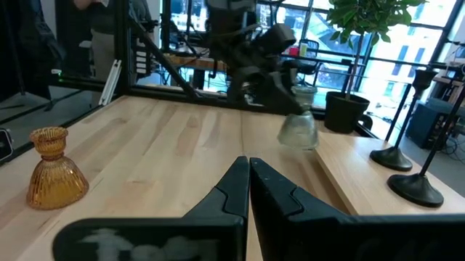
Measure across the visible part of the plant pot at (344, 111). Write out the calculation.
Real size ~ 9.5 cm
Edge pixels: (326, 110), (360, 116)
Apparent size = sqrt((360 - 326)**2 + (116 - 110)**2) = 35 px
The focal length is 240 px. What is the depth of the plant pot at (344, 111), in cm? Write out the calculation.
Distance = focal length * real size / apparent size = 240 * 9.5 / 35 = 65.1 cm
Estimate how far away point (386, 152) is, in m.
0.455
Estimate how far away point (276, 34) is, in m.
0.381
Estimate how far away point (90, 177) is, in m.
0.363
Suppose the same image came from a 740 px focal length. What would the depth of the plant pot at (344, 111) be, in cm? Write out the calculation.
Distance = focal length * real size / apparent size = 740 * 9.5 / 35 = 200.9 cm
